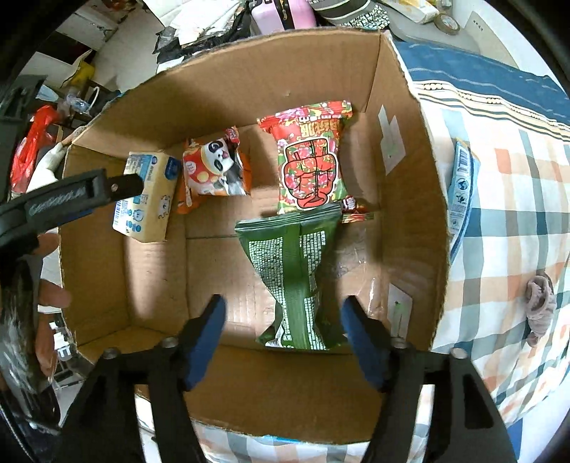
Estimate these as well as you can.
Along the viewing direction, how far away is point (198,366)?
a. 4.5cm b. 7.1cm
b. 7.1cm
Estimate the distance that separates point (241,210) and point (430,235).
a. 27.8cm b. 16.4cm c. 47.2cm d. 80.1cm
b. 16.4cm
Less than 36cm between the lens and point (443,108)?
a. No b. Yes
b. Yes
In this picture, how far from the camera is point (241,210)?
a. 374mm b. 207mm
b. 207mm
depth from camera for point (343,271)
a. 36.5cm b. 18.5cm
b. 18.5cm
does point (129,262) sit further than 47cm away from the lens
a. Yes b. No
b. No
